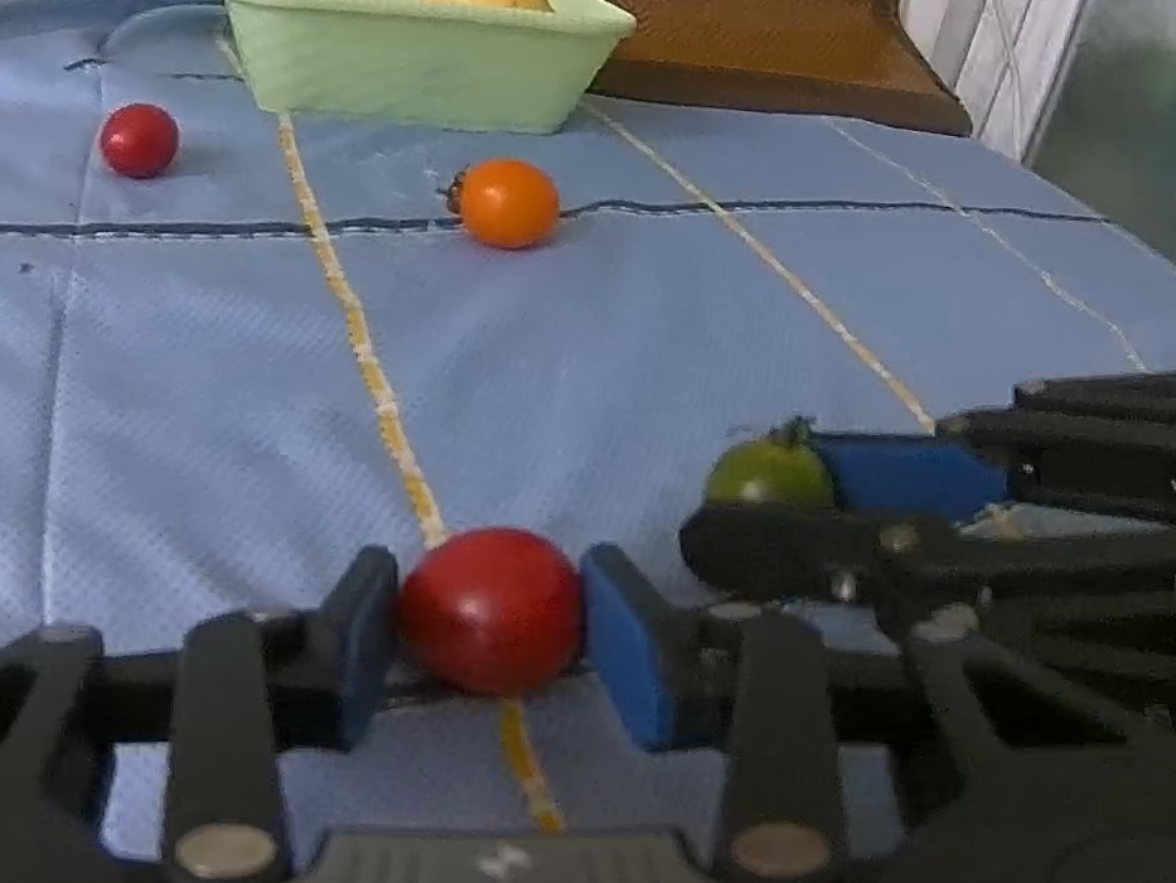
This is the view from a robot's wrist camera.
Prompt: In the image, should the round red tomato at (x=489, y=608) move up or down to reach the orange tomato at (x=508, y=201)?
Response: Up

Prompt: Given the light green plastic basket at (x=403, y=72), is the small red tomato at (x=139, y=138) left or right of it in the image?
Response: Left

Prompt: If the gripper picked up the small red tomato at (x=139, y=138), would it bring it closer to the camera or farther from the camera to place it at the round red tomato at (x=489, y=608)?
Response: Closer

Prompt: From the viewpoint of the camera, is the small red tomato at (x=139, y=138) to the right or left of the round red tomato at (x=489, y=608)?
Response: Left

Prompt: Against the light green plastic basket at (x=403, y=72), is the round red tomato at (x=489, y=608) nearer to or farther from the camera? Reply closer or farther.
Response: Closer

